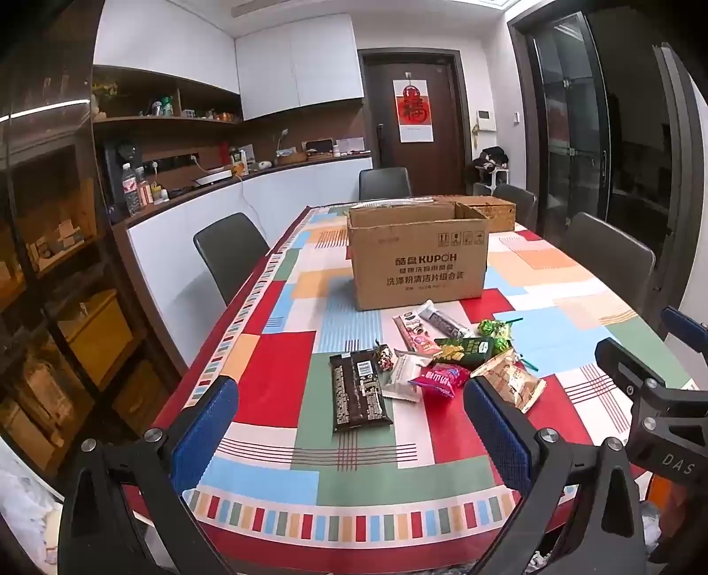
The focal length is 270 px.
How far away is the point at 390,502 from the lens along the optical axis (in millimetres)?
199

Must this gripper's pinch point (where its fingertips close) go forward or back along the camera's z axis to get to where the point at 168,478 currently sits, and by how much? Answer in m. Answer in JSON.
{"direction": "back", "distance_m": 0.083}

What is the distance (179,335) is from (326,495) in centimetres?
107.7

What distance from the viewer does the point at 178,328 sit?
3.300 ft

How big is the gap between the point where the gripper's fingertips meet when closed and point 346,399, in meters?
0.19

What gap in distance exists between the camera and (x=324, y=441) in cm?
26.9

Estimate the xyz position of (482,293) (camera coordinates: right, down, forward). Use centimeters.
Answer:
(25.4, -1.5, 48.0)

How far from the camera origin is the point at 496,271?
0.55 meters

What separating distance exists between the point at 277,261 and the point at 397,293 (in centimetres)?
40.2

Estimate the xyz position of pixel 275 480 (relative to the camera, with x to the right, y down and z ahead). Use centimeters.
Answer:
(-7.7, 18.5, 22.8)

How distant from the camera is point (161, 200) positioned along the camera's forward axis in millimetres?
1183

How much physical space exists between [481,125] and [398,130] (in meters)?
0.82

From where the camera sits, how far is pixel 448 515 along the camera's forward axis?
0.17 meters

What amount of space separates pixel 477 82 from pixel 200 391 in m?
2.98

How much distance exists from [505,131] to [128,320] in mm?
2987

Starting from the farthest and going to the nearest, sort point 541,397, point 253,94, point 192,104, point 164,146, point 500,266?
point 253,94 > point 192,104 > point 164,146 > point 500,266 > point 541,397

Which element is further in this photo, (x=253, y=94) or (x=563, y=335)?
(x=253, y=94)

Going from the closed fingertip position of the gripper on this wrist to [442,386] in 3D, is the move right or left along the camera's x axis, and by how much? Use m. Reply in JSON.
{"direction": "right", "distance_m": 0.100}

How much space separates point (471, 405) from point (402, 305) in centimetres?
37.2

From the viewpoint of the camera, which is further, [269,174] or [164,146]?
[269,174]

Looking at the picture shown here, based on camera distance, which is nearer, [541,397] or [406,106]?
[541,397]

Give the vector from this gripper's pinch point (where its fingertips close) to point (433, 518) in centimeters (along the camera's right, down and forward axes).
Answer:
(7.4, 15.9, 4.6)

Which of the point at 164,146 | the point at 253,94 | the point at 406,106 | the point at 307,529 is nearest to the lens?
the point at 307,529

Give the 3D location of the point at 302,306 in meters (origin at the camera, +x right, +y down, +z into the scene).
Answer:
(-0.094, 0.010, 0.522)

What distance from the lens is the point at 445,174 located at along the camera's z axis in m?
2.44

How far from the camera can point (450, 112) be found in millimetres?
2091

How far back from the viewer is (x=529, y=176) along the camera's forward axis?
164.4cm
